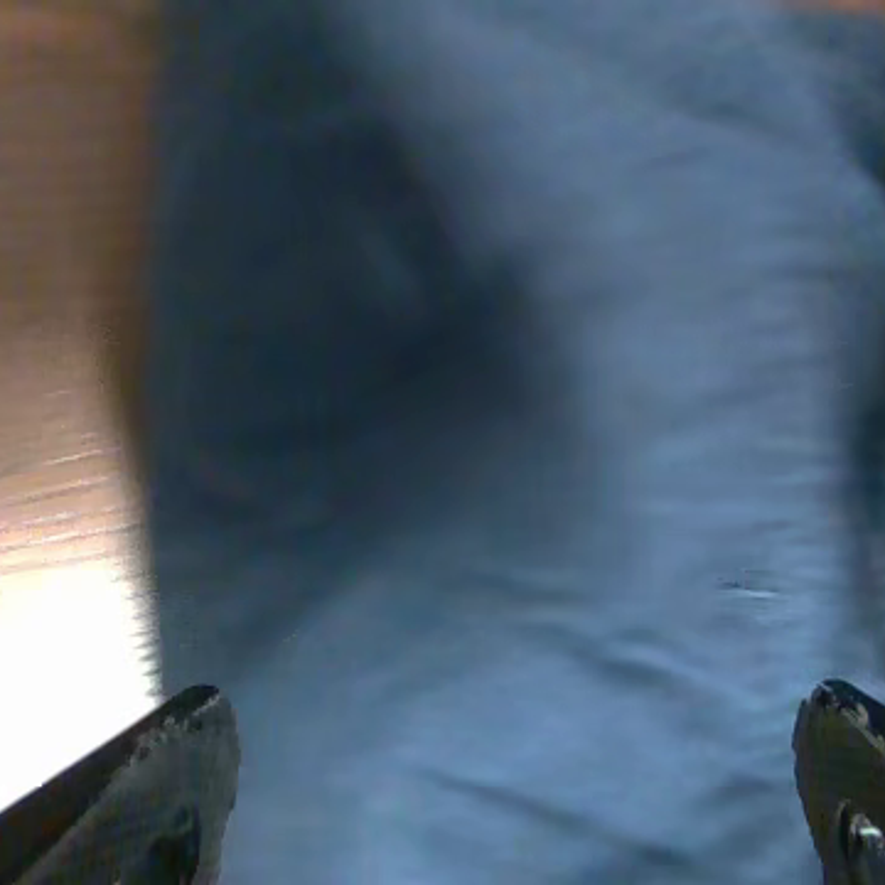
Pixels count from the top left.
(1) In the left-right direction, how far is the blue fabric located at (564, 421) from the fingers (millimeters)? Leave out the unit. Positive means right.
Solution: +12
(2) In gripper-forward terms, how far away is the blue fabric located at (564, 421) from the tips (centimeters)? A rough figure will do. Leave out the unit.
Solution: 12
